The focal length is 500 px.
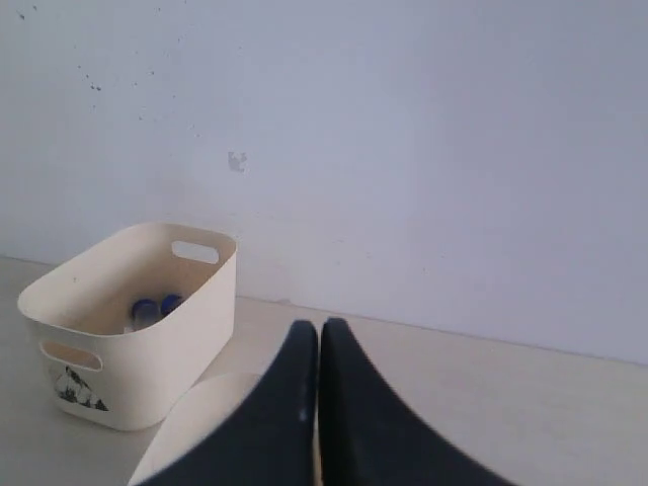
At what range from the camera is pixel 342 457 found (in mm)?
68

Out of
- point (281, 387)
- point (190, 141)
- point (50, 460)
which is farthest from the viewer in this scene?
point (190, 141)

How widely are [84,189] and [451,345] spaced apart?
617mm

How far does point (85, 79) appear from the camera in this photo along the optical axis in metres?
0.721

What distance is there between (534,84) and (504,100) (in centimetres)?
3.5

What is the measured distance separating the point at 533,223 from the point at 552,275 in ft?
0.270

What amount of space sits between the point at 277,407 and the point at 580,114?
604mm

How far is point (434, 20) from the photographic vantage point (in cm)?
57.3

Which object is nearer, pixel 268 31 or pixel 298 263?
pixel 268 31

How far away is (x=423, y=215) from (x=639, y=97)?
27.6cm

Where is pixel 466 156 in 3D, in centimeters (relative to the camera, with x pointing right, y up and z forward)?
(18.1, 8.3, 63.1)

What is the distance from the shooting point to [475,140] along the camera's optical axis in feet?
2.032

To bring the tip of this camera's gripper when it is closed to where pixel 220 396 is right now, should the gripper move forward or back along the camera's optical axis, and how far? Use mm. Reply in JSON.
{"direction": "forward", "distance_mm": 329}

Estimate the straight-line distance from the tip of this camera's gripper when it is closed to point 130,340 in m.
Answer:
0.431

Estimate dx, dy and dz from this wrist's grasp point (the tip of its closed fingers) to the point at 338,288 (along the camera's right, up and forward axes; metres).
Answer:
(0.026, -0.070, 0.645)

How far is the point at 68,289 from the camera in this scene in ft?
2.018

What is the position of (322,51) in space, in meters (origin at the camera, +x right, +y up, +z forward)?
(0.000, 0.211, 0.619)

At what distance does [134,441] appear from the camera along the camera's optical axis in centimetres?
55.3

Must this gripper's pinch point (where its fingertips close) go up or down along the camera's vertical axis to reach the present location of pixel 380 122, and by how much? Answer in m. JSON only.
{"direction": "up", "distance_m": 0.160}

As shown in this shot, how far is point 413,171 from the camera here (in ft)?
2.153

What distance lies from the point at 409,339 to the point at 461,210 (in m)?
0.208

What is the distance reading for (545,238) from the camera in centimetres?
65.1

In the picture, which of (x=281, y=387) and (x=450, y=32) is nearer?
(x=281, y=387)

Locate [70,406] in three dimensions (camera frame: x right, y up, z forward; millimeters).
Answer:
(-284, -208, 569)

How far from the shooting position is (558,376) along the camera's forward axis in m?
0.669

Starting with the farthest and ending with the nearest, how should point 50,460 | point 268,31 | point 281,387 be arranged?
point 268,31 → point 50,460 → point 281,387

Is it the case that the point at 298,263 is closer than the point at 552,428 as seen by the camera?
No
